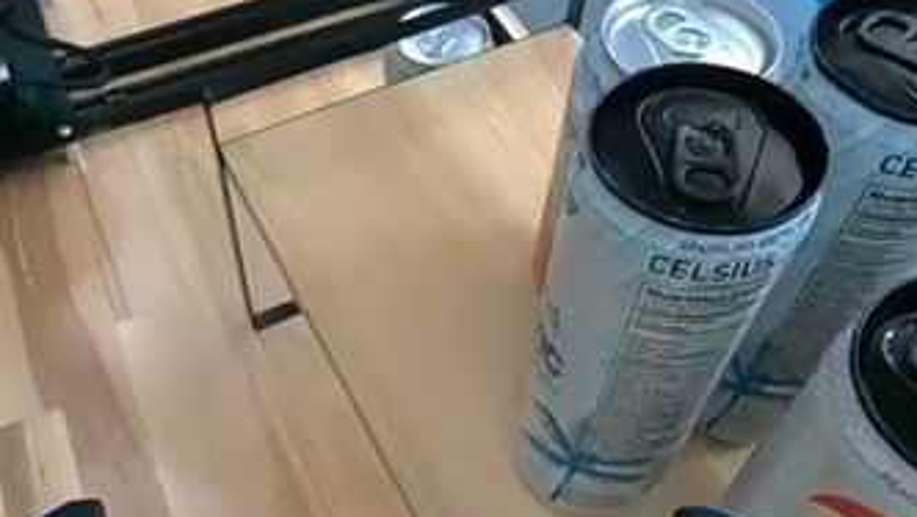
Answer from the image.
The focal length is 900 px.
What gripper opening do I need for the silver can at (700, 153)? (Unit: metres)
0.054 m
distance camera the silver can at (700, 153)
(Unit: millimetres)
206 mm
